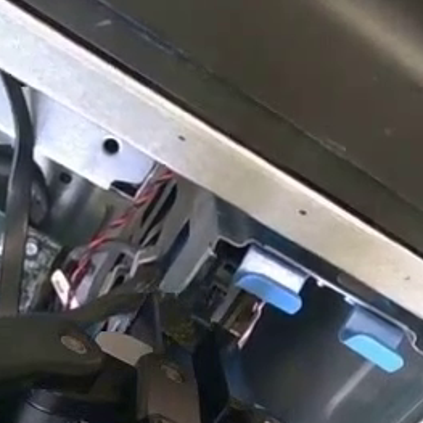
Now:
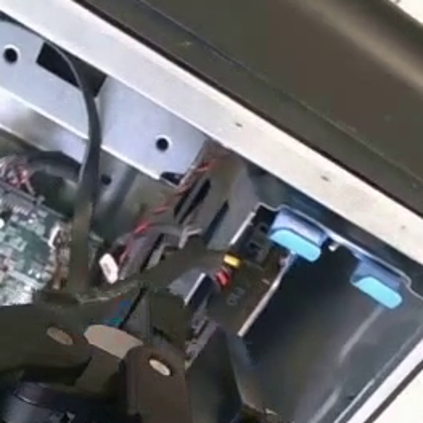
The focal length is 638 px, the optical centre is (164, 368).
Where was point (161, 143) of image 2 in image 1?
[110, 146]
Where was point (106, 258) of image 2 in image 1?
[58, 274]
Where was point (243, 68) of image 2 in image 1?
[188, 59]
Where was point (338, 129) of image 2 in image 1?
[323, 147]
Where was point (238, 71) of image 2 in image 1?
[181, 64]
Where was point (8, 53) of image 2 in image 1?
out of view
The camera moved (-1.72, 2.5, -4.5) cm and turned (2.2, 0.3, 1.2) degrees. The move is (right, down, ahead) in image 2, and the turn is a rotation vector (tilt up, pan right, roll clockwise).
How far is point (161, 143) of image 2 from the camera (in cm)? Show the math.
Same point in image 1: (110, 146)
Lens distortion: small
With the camera's turn undone = (110, 146) rotated by (-2.2, -0.3, -1.2) degrees = (103, 174)
Parallax in x = 103 − 161 = -58 px
Pixels from centre = 103 − 164 = -61 px
Depth = (focal length × move right − pixels from centre × move ahead) / parallax = (638 × (-1.72) − (-61) × (-4.5)) / (-58) = (-1097.36 − 274.5) / (-58) = -1371.86 / (-58) = 23.7 cm
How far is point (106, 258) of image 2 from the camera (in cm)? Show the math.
Same point in image 1: (58, 274)
Lens distortion: small
With the camera's turn undone = (58, 274) rotated by (-2.2, -0.3, -1.2) degrees = (53, 301)
Parallax in x = 53 − 106 = -53 px
Pixels from centre = 53 − 164 = -111 px
Depth = (focal length × move right − pixels from centre × move ahead) / parallax = (638 × (-1.72) − (-111) × (-4.5)) / (-53) = (-1097.36 − 499.5) / (-53) = -1596.86 / (-53) = 30.1 cm
